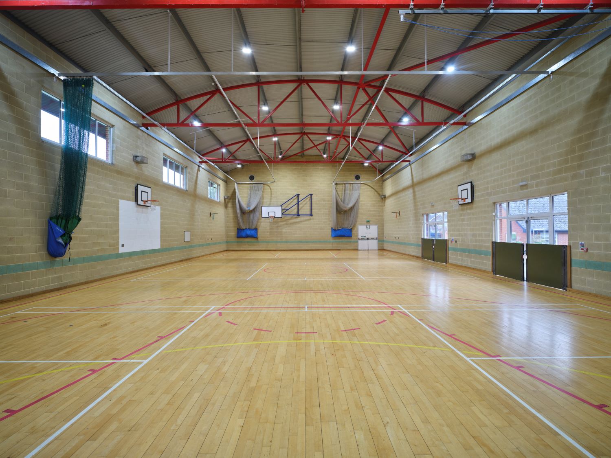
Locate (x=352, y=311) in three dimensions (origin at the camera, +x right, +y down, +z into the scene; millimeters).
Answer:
(909, 1590, 5547)

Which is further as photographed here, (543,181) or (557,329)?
(543,181)

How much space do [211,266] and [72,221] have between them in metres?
6.16

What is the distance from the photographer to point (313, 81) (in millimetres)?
10789

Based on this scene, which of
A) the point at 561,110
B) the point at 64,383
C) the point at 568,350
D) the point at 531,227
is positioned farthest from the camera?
the point at 531,227

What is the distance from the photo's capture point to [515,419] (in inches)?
92.2

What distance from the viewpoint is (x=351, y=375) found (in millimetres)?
3064

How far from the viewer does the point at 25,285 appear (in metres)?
6.44

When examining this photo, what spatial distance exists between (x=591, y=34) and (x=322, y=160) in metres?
16.1

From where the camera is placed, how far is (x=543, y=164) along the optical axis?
7.55 meters

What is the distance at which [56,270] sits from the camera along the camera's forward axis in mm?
7285

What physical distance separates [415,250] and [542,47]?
10.8 m

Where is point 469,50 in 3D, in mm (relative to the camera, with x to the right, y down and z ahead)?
(4485, -4892, 7852)

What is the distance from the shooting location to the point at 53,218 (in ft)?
22.9

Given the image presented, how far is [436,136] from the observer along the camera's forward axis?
1361 centimetres

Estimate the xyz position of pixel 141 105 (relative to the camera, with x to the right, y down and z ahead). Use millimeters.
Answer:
(-6037, -4571, 10594)

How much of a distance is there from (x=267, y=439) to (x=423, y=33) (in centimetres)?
961

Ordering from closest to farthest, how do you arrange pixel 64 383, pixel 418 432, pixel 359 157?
pixel 418 432
pixel 64 383
pixel 359 157

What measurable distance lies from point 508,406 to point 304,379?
72.9 inches

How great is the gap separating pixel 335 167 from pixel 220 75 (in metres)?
12.9

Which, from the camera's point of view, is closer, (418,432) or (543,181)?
(418,432)

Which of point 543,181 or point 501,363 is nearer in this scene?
point 501,363

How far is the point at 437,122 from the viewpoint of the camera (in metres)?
12.3
